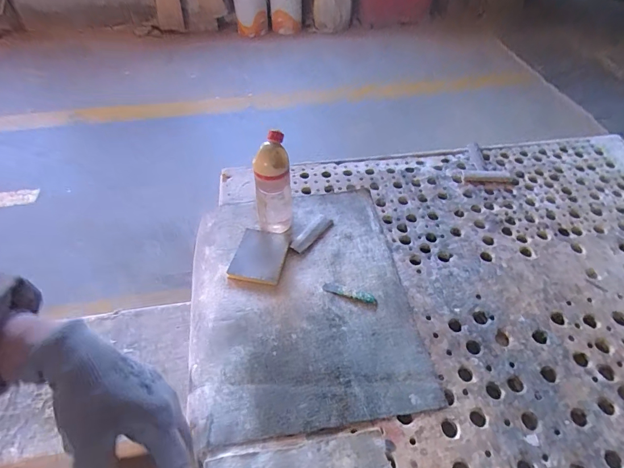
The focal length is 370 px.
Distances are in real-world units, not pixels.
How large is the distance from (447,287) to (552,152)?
56.7 cm

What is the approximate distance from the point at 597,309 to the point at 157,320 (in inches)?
40.15

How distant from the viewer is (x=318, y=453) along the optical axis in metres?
0.52

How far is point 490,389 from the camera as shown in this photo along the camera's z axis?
1.896ft

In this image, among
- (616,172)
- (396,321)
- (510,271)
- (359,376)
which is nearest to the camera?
(359,376)

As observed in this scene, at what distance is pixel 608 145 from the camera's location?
3.221ft

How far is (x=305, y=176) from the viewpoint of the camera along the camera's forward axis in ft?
3.23

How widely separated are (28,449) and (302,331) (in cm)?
71.3

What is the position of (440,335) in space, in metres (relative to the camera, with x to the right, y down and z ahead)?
(0.218, 0.173, 0.638)

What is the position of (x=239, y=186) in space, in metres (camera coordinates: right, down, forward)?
(-0.187, -0.122, 0.966)

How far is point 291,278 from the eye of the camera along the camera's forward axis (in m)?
0.72

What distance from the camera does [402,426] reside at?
54.5 cm

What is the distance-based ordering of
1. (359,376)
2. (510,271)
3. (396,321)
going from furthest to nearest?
(510,271) > (396,321) > (359,376)

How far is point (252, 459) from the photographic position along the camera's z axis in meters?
0.52

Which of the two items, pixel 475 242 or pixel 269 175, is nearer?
pixel 269 175

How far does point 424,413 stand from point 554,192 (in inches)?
24.93

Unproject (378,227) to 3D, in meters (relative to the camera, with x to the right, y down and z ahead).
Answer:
(0.147, -0.014, 0.824)

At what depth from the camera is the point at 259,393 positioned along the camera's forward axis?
57.6 cm

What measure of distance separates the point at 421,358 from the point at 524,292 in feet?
0.81

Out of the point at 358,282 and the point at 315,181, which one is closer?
the point at 358,282

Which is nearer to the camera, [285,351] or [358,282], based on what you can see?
[285,351]

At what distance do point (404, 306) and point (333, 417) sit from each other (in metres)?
0.23

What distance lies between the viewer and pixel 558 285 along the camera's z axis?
2.302ft
